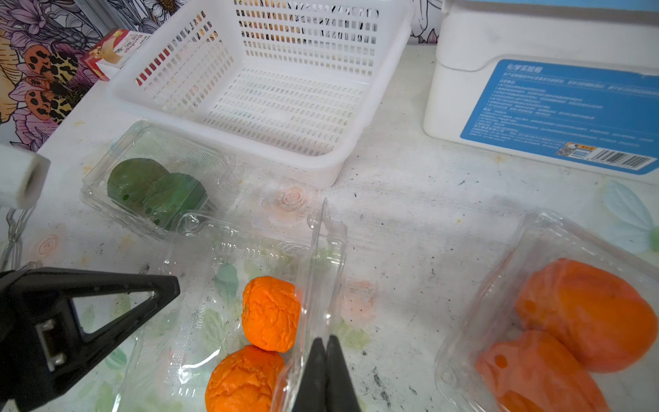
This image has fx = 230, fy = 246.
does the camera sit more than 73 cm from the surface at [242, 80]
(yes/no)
no
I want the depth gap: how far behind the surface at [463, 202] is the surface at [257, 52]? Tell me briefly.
Approximately 15 cm.
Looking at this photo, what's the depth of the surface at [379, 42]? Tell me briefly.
Somewhere near 33 cm.
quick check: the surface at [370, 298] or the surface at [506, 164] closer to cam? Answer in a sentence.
The surface at [370, 298] is the nearer one.
